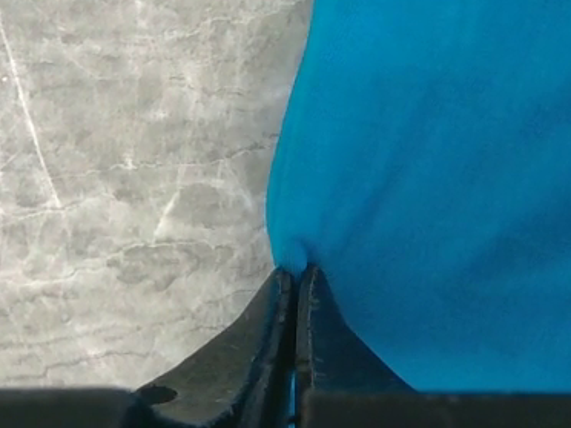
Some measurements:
I'd like the distance from the camera to pixel (424,329). In centimetres, please. No need to be exact. Digits only.
Answer: 16
If I'm looking through this camera, how far away is pixel (158,151)? In centimetres, please. No need to be exact. Digits only.
Answer: 13
Order pixel (355,134) and pixel (315,422) by distance to the camera: which is closest?
Answer: pixel (315,422)
how far away is pixel (323,289) from the camera in this shot
In centimetres, please. No need to be exact. Digits only.
Answer: 13
